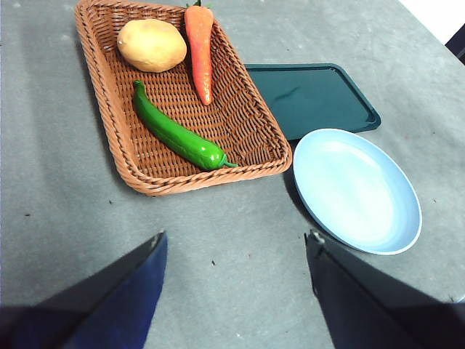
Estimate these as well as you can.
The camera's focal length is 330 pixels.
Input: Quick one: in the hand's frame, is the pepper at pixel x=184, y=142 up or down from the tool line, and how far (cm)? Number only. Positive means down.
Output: 2.1
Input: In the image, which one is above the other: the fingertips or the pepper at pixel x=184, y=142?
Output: the pepper at pixel x=184, y=142
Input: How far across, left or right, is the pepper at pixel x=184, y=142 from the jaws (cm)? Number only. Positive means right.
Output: -5.8
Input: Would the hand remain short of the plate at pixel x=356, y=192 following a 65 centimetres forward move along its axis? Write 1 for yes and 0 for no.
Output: 0
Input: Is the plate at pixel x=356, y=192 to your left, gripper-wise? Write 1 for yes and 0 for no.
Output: 0
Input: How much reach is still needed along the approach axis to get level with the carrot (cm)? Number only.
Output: 37.4
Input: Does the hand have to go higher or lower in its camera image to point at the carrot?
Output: up
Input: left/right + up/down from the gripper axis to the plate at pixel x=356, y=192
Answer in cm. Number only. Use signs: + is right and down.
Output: [16.7, 11.5]
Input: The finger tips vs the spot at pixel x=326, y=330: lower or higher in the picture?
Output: higher
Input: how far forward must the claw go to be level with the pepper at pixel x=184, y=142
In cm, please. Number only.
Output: 23.6
